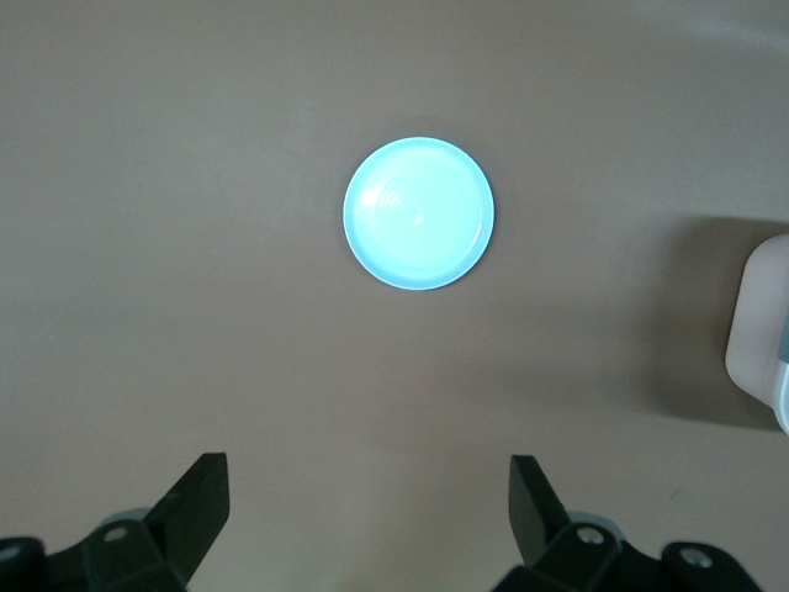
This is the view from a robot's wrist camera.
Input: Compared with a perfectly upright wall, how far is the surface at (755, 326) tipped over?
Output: ~8 degrees.
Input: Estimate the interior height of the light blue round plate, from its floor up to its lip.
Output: ~14 mm.
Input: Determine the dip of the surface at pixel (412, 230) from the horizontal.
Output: ~3 degrees.
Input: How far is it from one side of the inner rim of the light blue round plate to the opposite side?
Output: ~173 mm.
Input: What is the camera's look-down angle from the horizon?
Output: ~81 degrees.
